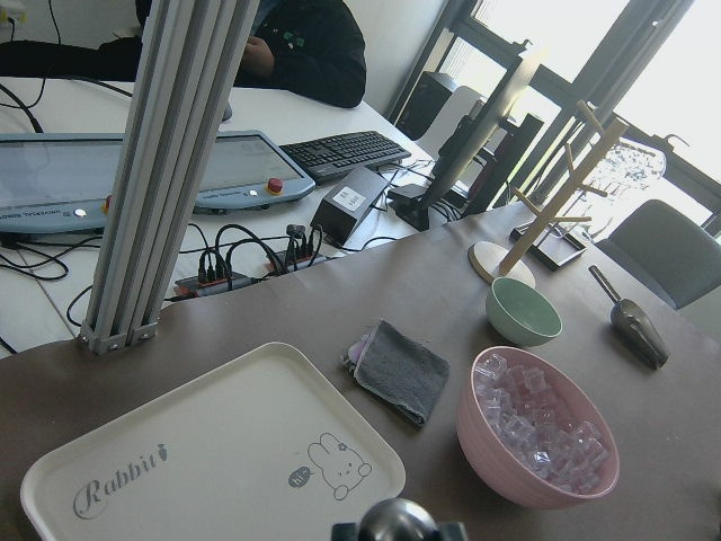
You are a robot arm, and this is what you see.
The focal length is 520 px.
Seen from the camera, the spot at pixel column 208, row 106 lies at a depth of 398 millimetres.
Between the spot at pixel column 284, row 405 and the spot at pixel column 343, row 242, the more distant from the lens is the spot at pixel column 343, row 242.
In the real scene, the spot at pixel column 284, row 405 and the spot at pixel column 88, row 488 are separated by 203 millimetres, point to point.
The spot at pixel column 664, row 363 is at a depth of 1022 millimetres.
